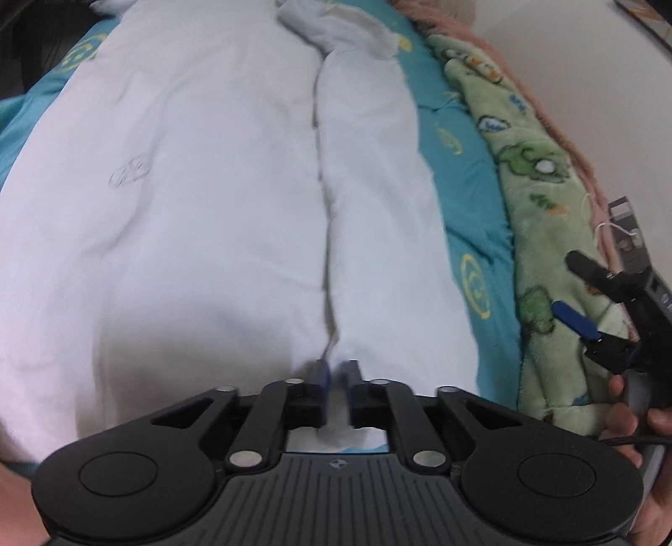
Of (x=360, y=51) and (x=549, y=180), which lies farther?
(x=549, y=180)

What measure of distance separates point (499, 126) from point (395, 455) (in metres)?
0.720

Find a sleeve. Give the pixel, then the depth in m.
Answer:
[337,29], 0.315 m

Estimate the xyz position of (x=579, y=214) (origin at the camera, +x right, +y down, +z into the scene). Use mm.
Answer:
(423, -138, 418)

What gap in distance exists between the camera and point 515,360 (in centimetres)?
38.2

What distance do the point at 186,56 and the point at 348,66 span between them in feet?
0.658

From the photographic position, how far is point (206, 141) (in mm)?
181

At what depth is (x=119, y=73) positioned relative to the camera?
15.8cm

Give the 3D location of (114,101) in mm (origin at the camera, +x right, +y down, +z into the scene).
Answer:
(-164, -141, 152)

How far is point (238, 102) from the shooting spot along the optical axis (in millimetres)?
203

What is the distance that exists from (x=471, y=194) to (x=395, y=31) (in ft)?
1.670

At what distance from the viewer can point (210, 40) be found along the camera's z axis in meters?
0.213

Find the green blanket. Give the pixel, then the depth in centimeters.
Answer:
(541, 189), 46.1 centimeters

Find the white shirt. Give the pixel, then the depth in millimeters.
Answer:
[189, 189], 166 millimeters

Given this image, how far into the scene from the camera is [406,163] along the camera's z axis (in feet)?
0.933

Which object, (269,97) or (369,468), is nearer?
(369,468)

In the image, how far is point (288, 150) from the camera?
215 mm

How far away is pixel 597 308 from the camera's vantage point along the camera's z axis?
13.47 inches

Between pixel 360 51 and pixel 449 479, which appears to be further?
pixel 360 51

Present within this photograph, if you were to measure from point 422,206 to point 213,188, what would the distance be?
18.6 centimetres
